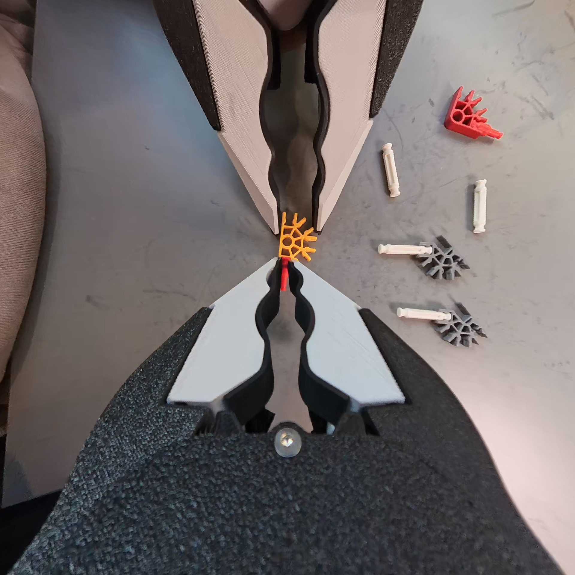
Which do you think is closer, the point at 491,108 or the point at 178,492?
the point at 178,492

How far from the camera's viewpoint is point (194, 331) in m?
0.085

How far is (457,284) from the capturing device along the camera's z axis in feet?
0.533

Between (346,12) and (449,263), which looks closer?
(346,12)

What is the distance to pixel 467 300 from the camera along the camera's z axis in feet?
0.533

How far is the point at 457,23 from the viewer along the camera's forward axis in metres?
0.158

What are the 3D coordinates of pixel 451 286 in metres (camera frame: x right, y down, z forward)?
(0.110, -0.001, 0.162)

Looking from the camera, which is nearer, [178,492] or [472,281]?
[178,492]

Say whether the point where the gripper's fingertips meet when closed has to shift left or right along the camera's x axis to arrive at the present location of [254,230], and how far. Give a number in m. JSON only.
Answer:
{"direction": "left", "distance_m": 0.022}

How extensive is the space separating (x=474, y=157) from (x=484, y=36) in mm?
78

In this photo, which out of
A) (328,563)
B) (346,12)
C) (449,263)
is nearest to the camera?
(328,563)

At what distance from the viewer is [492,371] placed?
0.537 feet

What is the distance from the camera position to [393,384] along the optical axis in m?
0.068

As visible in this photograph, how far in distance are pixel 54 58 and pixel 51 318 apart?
170mm

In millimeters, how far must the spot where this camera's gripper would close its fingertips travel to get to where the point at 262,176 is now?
53

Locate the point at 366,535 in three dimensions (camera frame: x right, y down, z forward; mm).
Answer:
(13, 41, 40)

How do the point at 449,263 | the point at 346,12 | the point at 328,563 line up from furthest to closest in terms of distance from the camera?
the point at 449,263
the point at 346,12
the point at 328,563

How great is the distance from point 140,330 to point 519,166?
275 millimetres

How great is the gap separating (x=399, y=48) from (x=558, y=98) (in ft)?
0.500

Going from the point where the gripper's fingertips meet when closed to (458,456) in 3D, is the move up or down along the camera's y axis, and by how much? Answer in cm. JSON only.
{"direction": "down", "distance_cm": 5.2}

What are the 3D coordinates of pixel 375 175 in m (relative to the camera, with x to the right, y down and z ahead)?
(0.058, -0.074, 0.161)

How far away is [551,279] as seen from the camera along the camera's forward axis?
0.531 feet

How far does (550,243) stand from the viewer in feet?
0.530

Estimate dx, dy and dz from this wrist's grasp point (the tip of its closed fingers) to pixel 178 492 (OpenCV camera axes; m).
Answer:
(-0.020, 0.052, -0.108)

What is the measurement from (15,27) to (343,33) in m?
0.233

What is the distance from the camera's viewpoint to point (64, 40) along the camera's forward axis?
0.514ft
